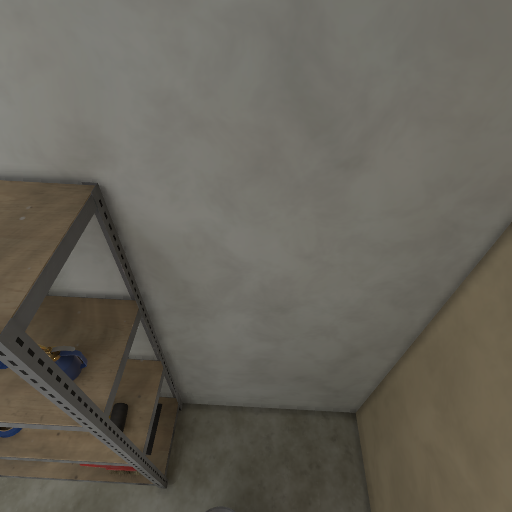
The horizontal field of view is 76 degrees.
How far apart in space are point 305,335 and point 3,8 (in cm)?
115.9

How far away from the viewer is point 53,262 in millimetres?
607

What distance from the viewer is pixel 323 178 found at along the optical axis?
72.0 centimetres

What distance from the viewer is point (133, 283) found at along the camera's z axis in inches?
39.57

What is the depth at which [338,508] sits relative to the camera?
155.8 cm

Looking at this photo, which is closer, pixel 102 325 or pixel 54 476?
pixel 102 325

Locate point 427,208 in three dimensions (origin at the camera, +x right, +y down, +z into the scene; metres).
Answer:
(0.406, -0.112, 0.769)

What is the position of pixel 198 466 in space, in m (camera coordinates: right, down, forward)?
(-0.293, 1.072, 1.653)

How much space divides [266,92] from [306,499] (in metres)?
1.793

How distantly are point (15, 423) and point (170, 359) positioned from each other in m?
0.653

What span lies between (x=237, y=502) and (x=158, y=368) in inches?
30.91

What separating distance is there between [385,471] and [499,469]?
76.5cm

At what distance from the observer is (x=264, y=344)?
1.299m

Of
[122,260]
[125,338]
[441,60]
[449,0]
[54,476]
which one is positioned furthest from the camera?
[54,476]

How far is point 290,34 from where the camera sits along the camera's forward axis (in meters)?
0.524

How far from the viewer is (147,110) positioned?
0.625 m

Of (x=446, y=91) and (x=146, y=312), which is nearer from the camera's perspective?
(x=446, y=91)

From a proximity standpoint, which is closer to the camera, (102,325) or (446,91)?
(446,91)

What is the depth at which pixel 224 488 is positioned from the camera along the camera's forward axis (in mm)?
1595

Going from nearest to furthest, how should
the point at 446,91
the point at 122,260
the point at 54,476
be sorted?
the point at 446,91
the point at 122,260
the point at 54,476

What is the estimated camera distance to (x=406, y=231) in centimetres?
82.5

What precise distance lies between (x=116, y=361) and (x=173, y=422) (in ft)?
3.068

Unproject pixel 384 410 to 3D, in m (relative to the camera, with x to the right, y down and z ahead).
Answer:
(0.580, 0.697, 1.465)
